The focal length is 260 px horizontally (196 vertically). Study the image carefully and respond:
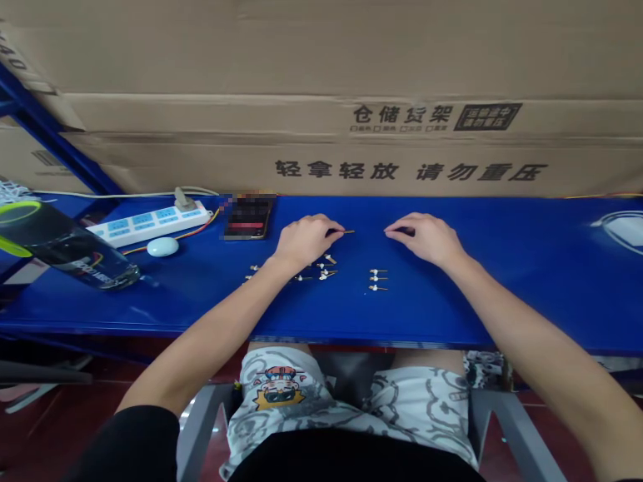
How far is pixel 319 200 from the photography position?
22.88 inches

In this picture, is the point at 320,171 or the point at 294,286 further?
the point at 320,171

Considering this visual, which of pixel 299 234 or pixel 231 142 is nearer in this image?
pixel 299 234

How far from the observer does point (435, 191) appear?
0.557m

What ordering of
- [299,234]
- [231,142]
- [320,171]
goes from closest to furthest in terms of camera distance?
[299,234], [231,142], [320,171]

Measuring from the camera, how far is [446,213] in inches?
23.94

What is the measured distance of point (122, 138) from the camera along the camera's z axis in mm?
480

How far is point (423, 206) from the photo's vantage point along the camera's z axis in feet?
1.916

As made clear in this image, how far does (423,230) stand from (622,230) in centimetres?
37.0

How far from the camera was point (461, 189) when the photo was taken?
551 millimetres

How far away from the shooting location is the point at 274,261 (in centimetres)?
36.7

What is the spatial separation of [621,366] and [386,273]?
122.0 cm

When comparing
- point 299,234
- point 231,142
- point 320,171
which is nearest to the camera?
point 299,234

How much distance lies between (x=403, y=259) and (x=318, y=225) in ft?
0.518

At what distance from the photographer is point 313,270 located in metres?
0.408

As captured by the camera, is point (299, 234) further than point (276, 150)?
No

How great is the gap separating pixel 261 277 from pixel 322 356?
41.9 cm

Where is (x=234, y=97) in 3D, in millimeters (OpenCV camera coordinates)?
(-124, -271, 410)

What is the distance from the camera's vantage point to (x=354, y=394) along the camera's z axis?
21.26 inches

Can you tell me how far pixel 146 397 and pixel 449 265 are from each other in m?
0.398

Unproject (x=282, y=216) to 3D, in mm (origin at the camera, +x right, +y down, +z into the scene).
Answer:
(-79, -64, 539)

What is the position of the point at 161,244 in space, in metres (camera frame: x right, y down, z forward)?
(-0.274, 0.009, 0.455)

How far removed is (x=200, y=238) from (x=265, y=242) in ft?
0.401
